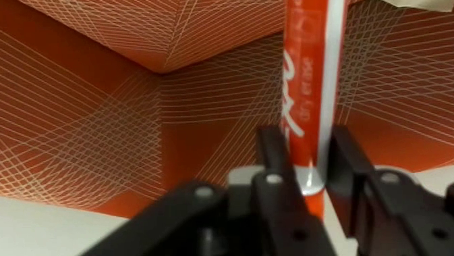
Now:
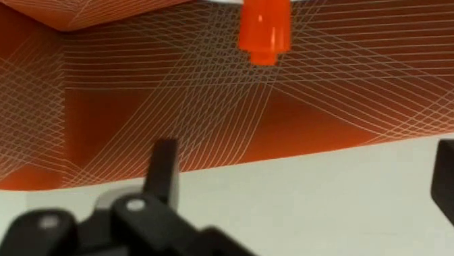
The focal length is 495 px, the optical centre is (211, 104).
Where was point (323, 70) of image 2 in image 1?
[401, 87]
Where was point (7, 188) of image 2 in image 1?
[109, 212]
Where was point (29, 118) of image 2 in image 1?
[129, 147]
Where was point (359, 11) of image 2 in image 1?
[433, 26]
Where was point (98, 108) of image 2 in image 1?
[190, 139]
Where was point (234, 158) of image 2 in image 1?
hidden
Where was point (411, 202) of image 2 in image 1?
out of view
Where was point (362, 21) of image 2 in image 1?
[437, 35]
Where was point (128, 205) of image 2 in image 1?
on the gripper
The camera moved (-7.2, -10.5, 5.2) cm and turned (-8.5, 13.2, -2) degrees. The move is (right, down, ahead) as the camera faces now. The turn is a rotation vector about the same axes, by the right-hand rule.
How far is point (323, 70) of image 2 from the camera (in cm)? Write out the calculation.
In image 1: (401, 87)
Lens distortion: small
With the camera's turn undone = (401, 87) rotated by (8.5, -13.2, 2) degrees = (282, 20)
Parallax in y = 20 - 70 = -50 px
Pixels from centre = 20 - 104 = -84 px
Depth = (focal length * move down - pixels from centre * move ahead) / parallax = (495 * (-10.5) - (-84) * 5.2) / (-50) = (-5197.5 - (-436.8)) / (-50) = -4760.7 / (-50) = 95.2 cm
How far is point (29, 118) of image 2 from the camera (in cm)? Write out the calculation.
In image 1: (129, 147)
Lens distortion: small
With the camera's turn undone = (129, 147) rotated by (8.5, -13.2, 2) degrees = (5, 68)
Parallax in y = 68 - 118 = -50 px
Pixels from centre = 68 - 104 = -36 px
Depth = (focal length * move down - pixels from centre * move ahead) / parallax = (495 * (-10.5) - (-36) * 5.2) / (-50) = (-5197.5 - (-187.2)) / (-50) = -5010.3 / (-50) = 100.2 cm
